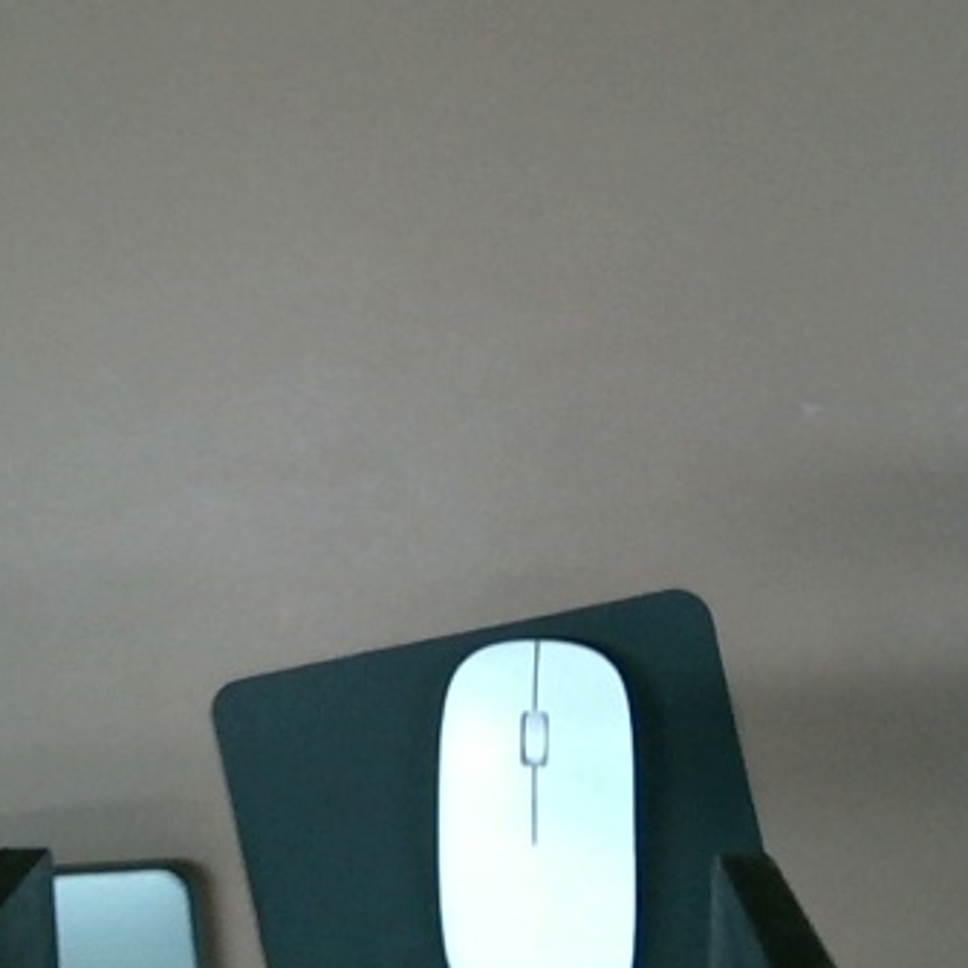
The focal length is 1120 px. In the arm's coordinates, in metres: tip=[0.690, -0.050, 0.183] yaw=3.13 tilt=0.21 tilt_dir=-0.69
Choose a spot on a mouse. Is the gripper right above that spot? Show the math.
Mouse: at (538, 772)
Spot straight below the gripper: (515, 726)
Error right in the picture: about 0.006 m
Error up in the picture: about -0.014 m
Picture right, in the arm's axes = (cos(yaw), sin(yaw)) = (cos(3.13), sin(3.13)) = (-1.000, 0.012)
Picture up, in the arm's axes = (-sin(yaw), cos(yaw)) = (-0.012, -1.000)
Move = error right * picture right + error up * picture up = 0.006 * (-1.000, 0.012) + (-0.014) * (-0.012, -1.000) = (-0.006, 0.014) m
New position = tip + move = (0.690, -0.050) + (-0.006, 0.014) = (0.684, -0.036) m
Distance to move = sqrt((-0.006)^2 + 0.014^2) = 0.015 m
Lined up (within 0.02 m)? 0.015 < 0.02, so yes
